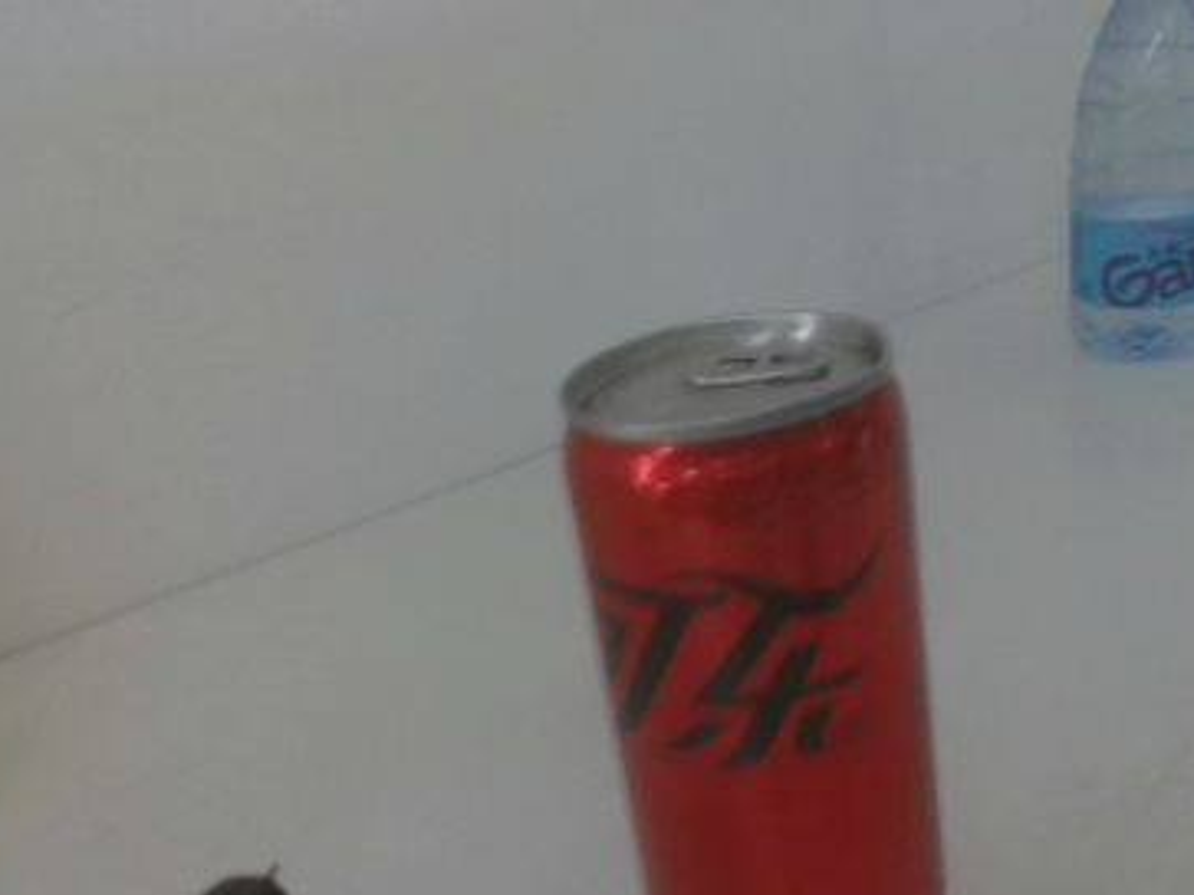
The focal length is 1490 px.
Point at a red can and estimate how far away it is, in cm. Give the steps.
Position in the image: (771, 725)
Opposite edges: (619, 751), (929, 716)
Apparent size = √((929 − 619)² + (751 − 716)²) = 312 px
Real size ≈ 5.3 cm
Distance from the camera = focal length × real size ÷ apparent size = 1490 × 5.3 ÷ 312 = 25.3 cm
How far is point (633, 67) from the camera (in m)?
0.594
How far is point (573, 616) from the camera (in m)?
0.505
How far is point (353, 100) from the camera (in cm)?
53.3
